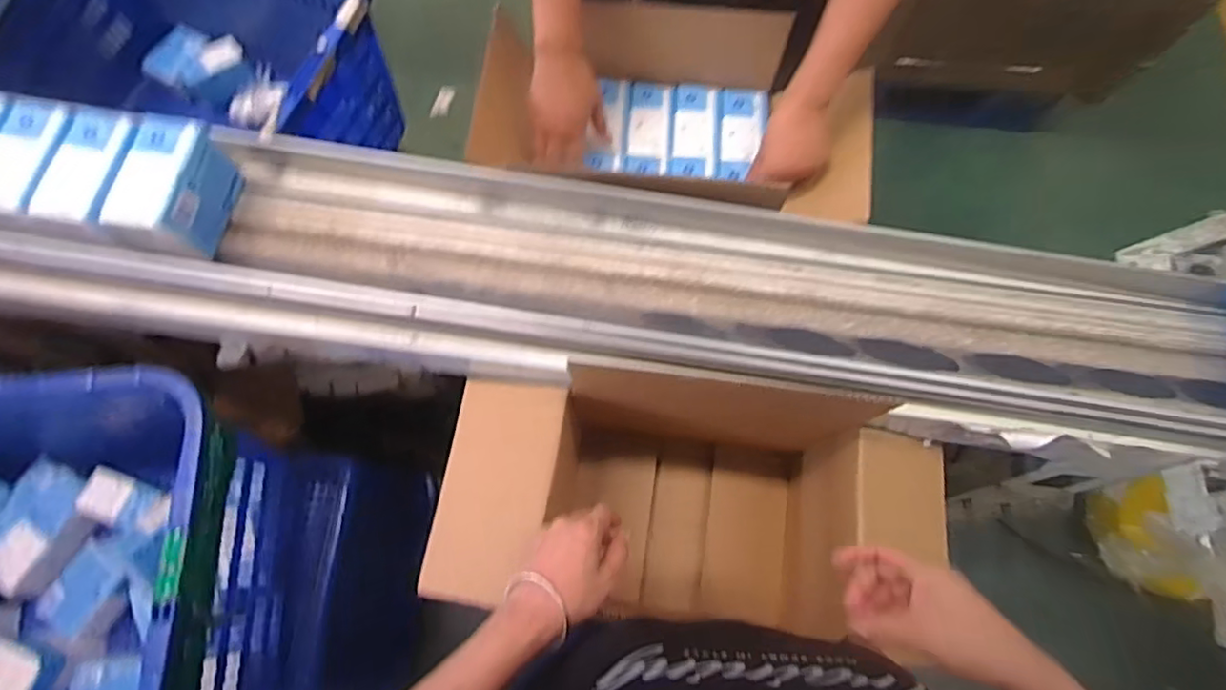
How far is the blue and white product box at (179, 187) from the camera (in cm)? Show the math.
Endpoints: (203, 124), (149, 249)
Physical size ≈ 14.4 cm
Size in pixels = √((203 - 149)² + (249 - 124)²) = 136 px
Focal length ≈ 610 px
Distance = focal length × physical size / size in pixels = 610 × 14.4 / 136 = 64.6 cm
